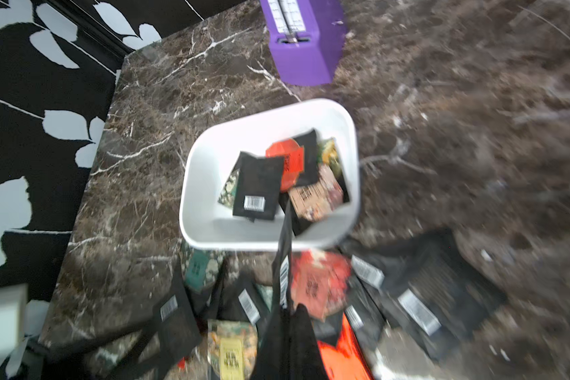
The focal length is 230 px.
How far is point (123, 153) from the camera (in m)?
0.536
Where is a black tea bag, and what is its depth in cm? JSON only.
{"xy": [284, 255], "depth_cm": 10.7}
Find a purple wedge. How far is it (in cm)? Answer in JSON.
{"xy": [301, 44], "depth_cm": 30.5}
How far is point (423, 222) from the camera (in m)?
0.250
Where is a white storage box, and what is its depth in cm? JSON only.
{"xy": [198, 171], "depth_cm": 34.1}
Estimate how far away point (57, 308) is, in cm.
48.4
